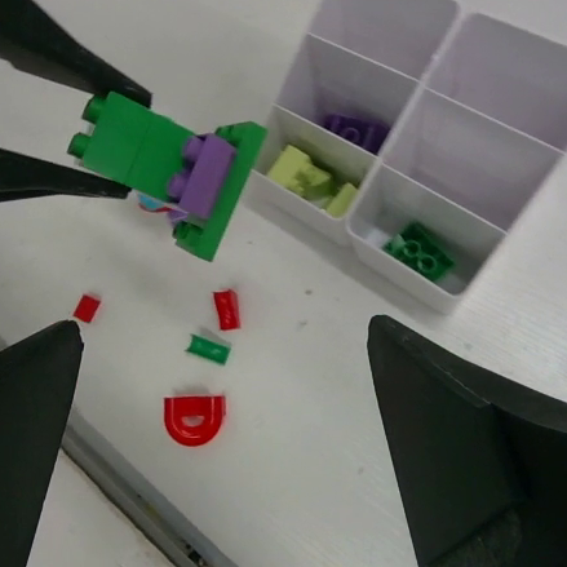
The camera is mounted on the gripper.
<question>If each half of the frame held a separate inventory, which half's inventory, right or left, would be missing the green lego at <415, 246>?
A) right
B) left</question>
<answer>B)</answer>
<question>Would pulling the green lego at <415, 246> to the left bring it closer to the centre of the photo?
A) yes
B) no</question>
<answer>A)</answer>
